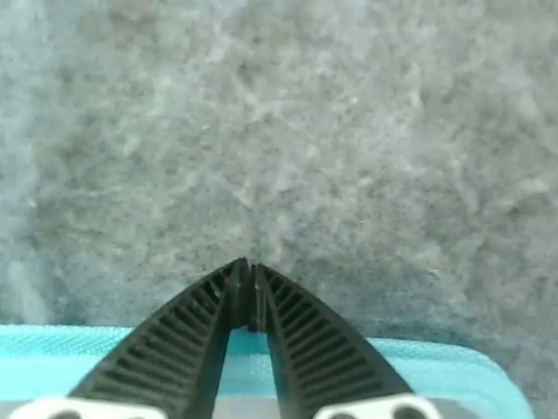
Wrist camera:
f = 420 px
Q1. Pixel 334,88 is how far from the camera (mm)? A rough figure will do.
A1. 122 millimetres

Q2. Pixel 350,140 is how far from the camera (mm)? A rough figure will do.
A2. 123 millimetres

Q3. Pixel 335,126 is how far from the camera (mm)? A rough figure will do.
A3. 123 millimetres

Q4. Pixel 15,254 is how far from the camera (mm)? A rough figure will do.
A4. 136 millimetres

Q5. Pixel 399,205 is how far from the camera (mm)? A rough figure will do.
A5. 124 millimetres

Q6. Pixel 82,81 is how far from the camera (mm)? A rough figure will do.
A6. 127 millimetres

